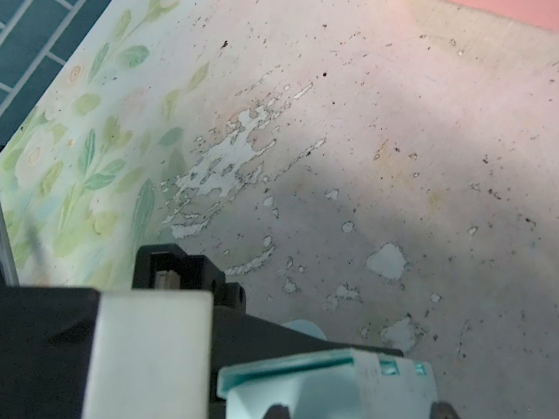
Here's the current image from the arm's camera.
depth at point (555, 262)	15.8 centimetres.
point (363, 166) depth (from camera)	23.3 centimetres.
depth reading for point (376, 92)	24.4 centimetres.
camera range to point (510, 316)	16.3 centimetres.
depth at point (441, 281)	18.6 centimetres.
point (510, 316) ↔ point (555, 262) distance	3.0 centimetres.
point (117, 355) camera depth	7.5 centimetres.
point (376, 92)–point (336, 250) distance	9.7 centimetres.
